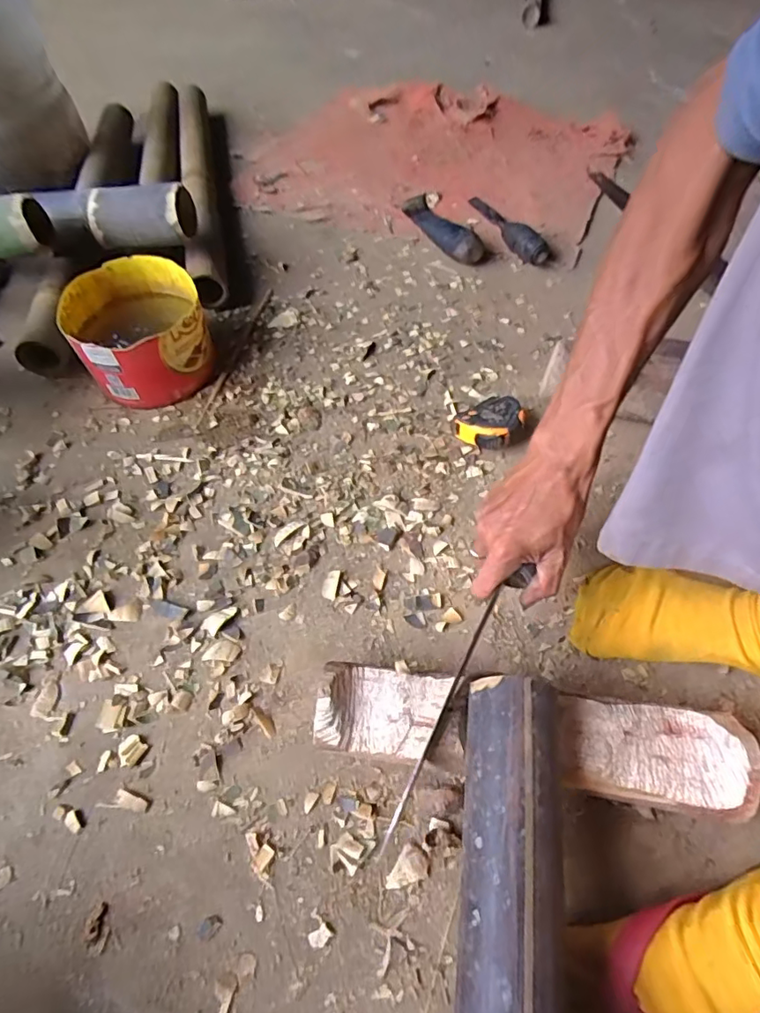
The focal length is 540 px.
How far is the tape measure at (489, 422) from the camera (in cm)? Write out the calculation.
Edge pixels: (453, 421), (526, 421)
Real size ≈ 8.2 cm
Size in pixels = 526 − 453 = 73 px
Distance = focal length × real size ÷ size in pixels = 540 × 8.2 ÷ 73 = 60.7 cm
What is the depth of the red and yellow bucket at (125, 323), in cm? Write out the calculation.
Edge pixels: (60, 331), (210, 331)
Real size ≈ 18.5 cm
Size in pixels = 210 − 60 = 150 px
Distance = focal length × real size ÷ size in pixels = 540 × 18.5 ÷ 150 = 66.6 cm
